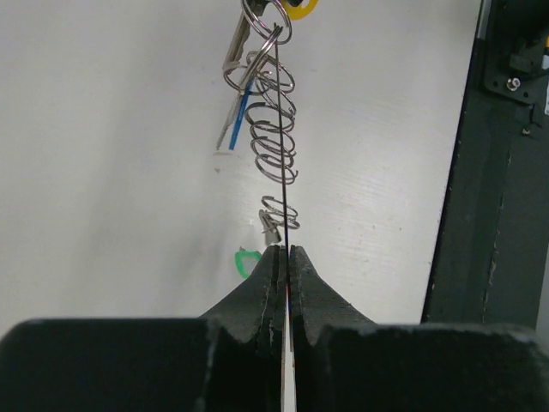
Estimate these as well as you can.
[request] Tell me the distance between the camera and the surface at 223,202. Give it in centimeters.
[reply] 35.6
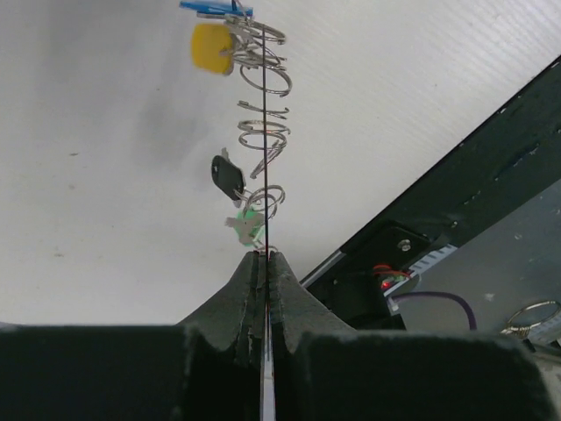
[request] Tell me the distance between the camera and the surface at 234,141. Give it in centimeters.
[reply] 30.5
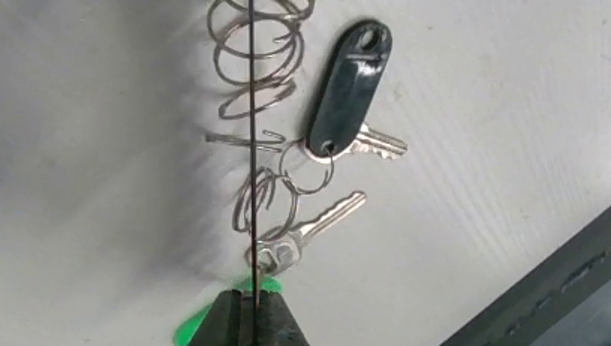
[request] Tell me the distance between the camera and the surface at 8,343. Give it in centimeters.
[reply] 21.5
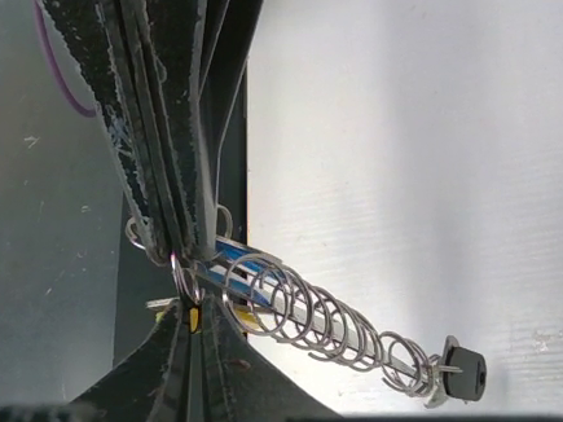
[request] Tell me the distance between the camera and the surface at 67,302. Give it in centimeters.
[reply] 51.2
